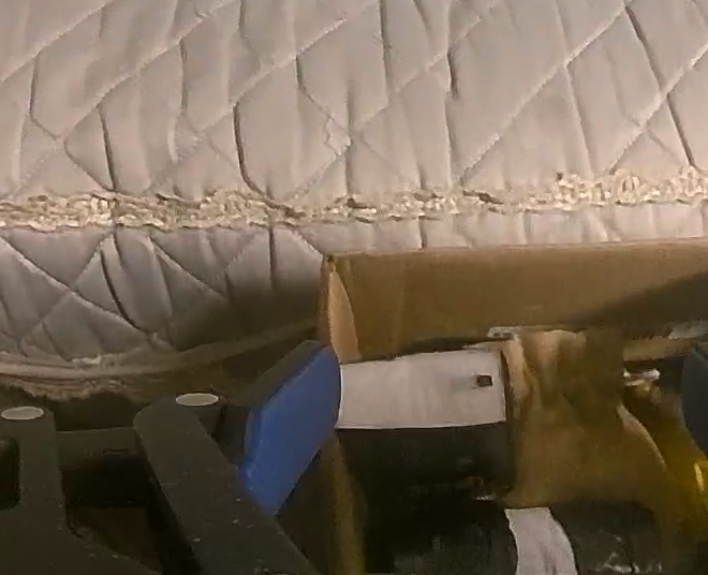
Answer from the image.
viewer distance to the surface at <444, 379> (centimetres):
22.0
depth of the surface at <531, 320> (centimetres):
30.0
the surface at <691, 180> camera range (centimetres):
32.4
